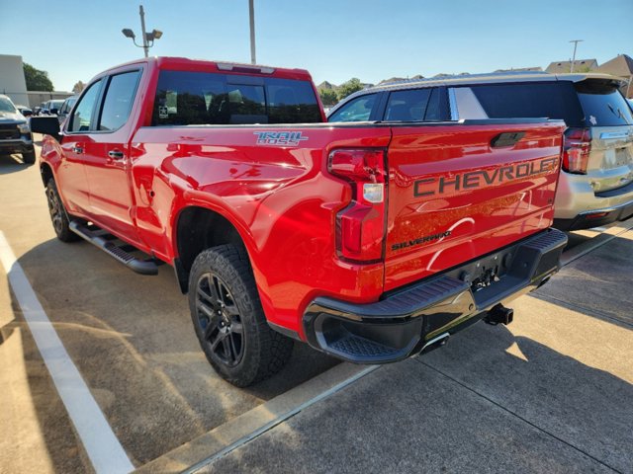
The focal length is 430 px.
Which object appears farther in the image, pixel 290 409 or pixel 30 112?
pixel 30 112

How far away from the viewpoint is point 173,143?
2.72m

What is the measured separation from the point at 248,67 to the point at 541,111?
3.11 meters

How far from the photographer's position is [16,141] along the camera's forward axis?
11969 mm

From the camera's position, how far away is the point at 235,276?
2385mm

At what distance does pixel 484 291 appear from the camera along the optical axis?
7.85 ft

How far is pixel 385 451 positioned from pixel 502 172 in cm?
156

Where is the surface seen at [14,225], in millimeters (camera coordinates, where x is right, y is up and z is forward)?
(-4355, 164, 6258)

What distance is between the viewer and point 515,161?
2408 millimetres

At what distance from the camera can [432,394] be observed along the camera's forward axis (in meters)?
2.54

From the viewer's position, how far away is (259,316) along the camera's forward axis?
2.33m

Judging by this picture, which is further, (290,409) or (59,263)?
(59,263)

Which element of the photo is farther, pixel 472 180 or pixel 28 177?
pixel 28 177

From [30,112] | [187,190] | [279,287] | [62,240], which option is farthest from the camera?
[30,112]

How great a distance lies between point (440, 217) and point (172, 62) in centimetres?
249

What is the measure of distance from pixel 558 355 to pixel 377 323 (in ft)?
6.18

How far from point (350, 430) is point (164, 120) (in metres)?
2.55

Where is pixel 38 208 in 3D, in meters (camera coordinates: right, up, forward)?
(-4.69, 0.47, 7.31)

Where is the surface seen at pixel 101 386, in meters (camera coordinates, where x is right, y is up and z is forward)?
(-1.32, -0.92, 2.66)

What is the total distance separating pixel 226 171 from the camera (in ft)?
7.56

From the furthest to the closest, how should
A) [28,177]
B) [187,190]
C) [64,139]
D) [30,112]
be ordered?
1. [30,112]
2. [28,177]
3. [64,139]
4. [187,190]

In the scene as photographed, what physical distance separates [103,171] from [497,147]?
315 centimetres

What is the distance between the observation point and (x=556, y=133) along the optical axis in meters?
2.71
